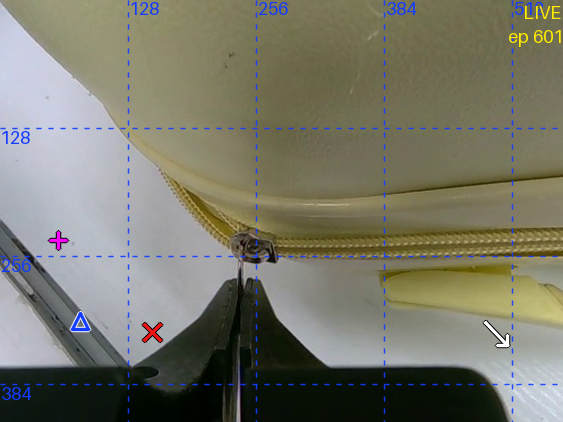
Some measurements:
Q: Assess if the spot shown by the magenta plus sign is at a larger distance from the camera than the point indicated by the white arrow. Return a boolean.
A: true
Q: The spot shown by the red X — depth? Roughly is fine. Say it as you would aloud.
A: two hundred fifty-three millimetres
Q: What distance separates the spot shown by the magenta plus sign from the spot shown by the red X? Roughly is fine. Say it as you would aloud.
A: ninety-eight millimetres
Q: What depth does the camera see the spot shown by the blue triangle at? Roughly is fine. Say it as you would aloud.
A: two hundred sixty-eight millimetres
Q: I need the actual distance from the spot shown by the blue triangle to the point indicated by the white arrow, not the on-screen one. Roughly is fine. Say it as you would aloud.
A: two hundred forty-two millimetres
